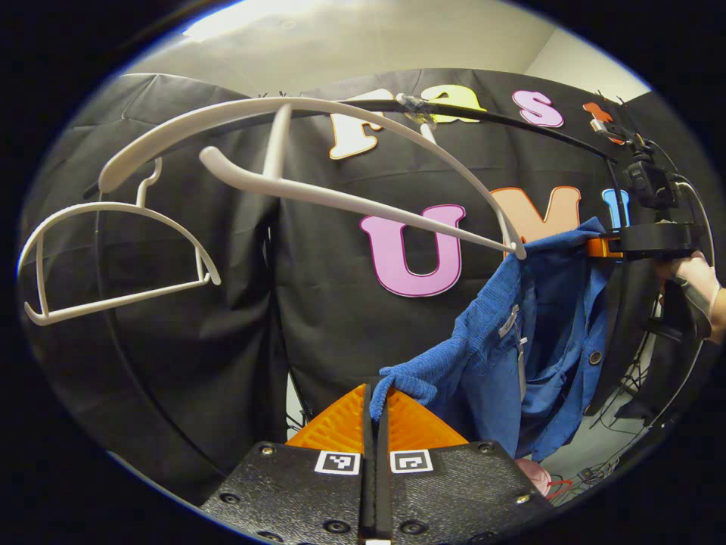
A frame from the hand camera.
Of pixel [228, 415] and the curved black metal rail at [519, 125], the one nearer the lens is the curved black metal rail at [519, 125].
